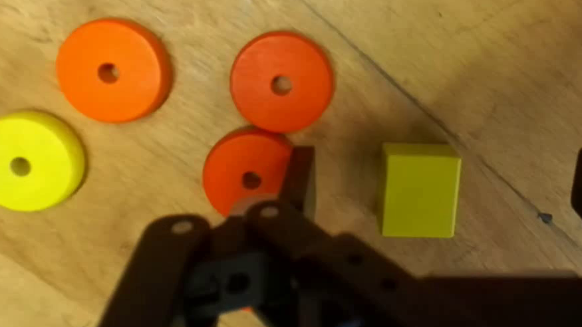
(1) Which appears later when sweeping across the photo from right to left, the yellow block at (26,152) or the green block at (420,164)?
Solution: the yellow block
(2) Split the photo with one vertical cut so the green block at (420,164) and the yellow block at (26,152) land in different parts: is the yellow block at (26,152) in the right or left part?
Solution: left
